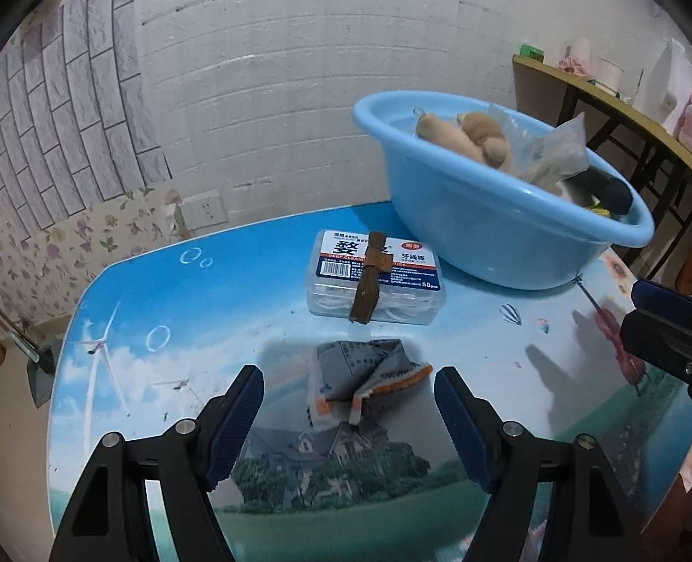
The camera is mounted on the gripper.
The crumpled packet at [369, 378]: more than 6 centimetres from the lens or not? yep
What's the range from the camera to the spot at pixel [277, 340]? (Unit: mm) approximately 163 millimetres
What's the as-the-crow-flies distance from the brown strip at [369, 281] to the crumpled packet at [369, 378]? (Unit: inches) approximately 2.0 inches
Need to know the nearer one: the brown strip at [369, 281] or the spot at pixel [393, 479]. the spot at pixel [393, 479]
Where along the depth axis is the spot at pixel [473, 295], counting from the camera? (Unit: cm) approximately 18.3 centimetres
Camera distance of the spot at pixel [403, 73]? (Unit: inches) approximately 20.2 inches
